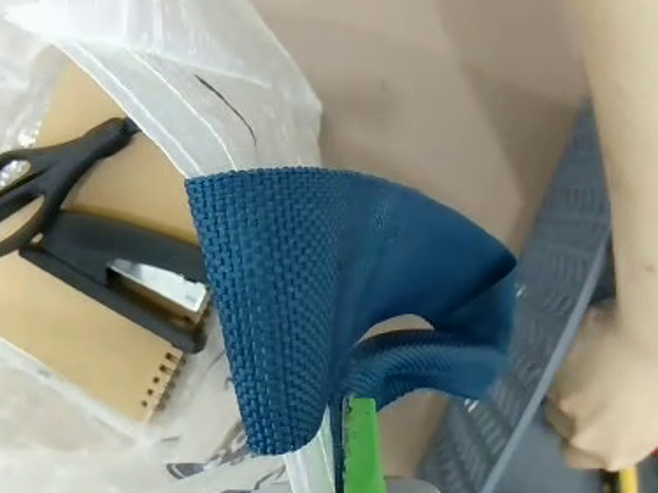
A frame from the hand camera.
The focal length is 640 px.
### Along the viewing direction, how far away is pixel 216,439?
38.7cm

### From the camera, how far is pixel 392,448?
38.8cm

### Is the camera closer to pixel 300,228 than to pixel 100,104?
yep

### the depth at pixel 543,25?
36.6cm

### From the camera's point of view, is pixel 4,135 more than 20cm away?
yep

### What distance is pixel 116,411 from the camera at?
38.3cm

